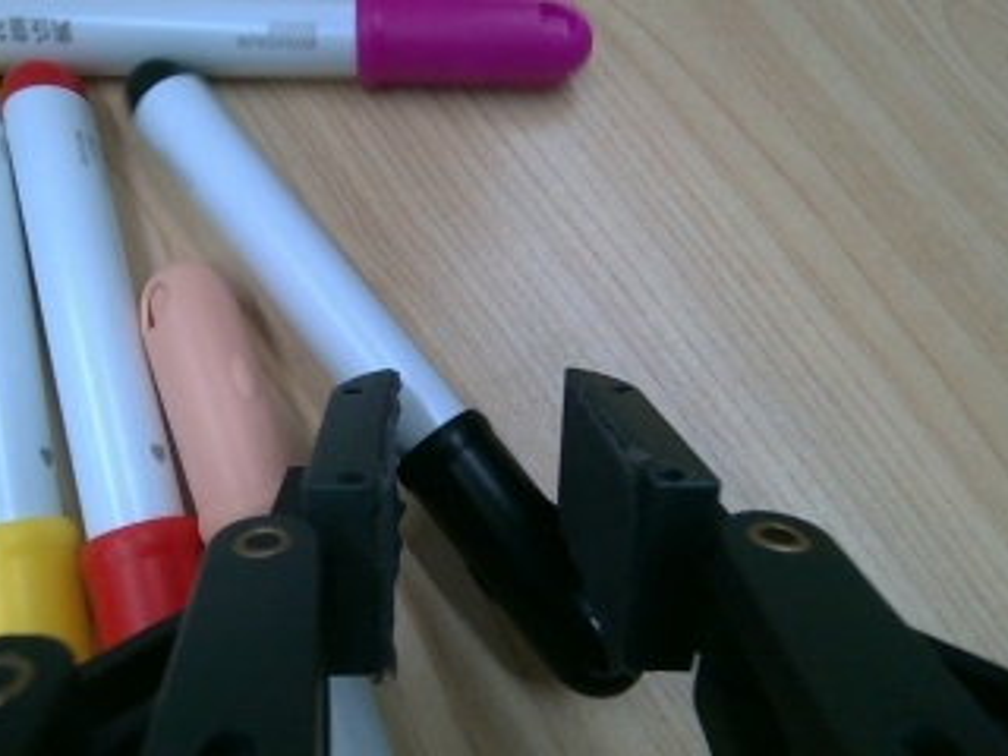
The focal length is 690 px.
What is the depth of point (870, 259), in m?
0.139
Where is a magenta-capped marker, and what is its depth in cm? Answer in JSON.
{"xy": [234, 36], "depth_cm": 13.1}
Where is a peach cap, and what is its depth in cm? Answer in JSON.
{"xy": [215, 392], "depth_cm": 10.9}
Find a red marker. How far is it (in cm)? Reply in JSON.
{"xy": [86, 316], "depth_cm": 11.1}
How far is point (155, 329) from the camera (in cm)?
11.2
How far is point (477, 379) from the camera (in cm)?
12.6
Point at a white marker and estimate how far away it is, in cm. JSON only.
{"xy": [278, 256], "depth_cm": 11.9}
